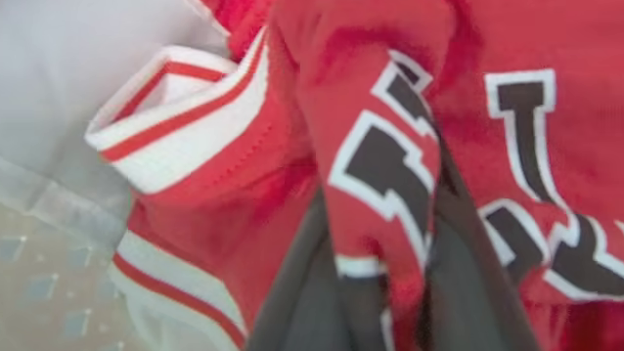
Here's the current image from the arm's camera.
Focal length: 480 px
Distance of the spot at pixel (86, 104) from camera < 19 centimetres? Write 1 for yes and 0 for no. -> 1
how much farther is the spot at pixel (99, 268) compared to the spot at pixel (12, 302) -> 2.3 centimetres
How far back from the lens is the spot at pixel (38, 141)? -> 12.5 centimetres
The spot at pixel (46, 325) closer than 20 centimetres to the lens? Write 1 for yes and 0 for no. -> 1
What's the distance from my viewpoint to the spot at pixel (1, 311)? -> 12.2 centimetres
